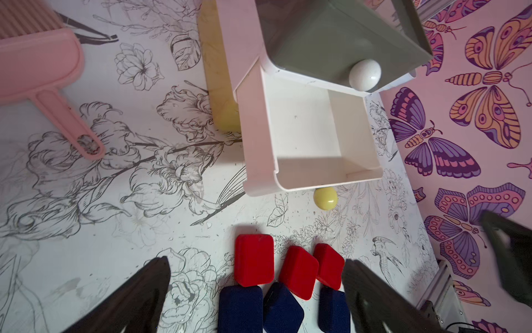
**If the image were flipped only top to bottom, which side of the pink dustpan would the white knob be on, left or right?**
right

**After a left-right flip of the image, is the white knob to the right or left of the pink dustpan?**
left

